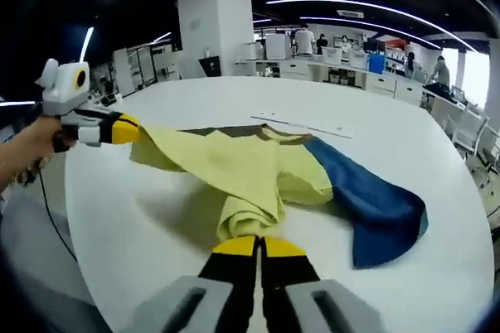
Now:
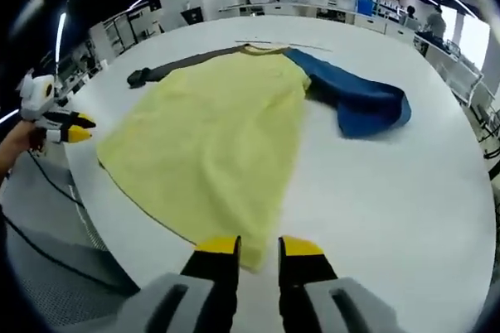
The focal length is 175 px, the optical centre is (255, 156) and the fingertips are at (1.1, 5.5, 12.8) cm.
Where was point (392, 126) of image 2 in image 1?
[408, 249]
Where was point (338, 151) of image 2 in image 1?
[350, 281]
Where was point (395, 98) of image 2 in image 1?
[415, 212]
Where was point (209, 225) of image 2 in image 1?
out of view
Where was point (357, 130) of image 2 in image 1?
[371, 257]
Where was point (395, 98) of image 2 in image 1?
[414, 213]
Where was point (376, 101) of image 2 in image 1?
[396, 221]
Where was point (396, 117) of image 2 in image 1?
[414, 239]
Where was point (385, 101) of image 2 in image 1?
[405, 220]
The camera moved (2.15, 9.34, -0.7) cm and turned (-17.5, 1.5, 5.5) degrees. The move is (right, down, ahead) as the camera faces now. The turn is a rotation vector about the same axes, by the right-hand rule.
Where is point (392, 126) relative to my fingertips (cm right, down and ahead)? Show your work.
Match in image 1: (408, 249)
Lens distortion: too large to triangulate
Depth ≈ 19.1 cm
Right of the camera ≈ 19.4 cm
Down from the camera ≈ -4.3 cm
Offset = (right, down, depth) - fingertips = (19.4, -4.3, 19.1) - (1.1, 5.5, 12.8) = (18.3, -9.8, 6.3) cm
Between the fingers? no
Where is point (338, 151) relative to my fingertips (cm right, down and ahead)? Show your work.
Match in image 1: (350, 281)
Lens distortion: too large to triangulate
Depth ≈ 17.8 cm
Right of the camera ≈ 9.2 cm
Down from the camera ≈ -0.5 cm
Offset = (right, down, depth) - fingertips = (9.2, -0.5, 17.8) - (1.1, 5.5, 12.8) = (8.1, -6.0, 5.0) cm
Between the fingers? no
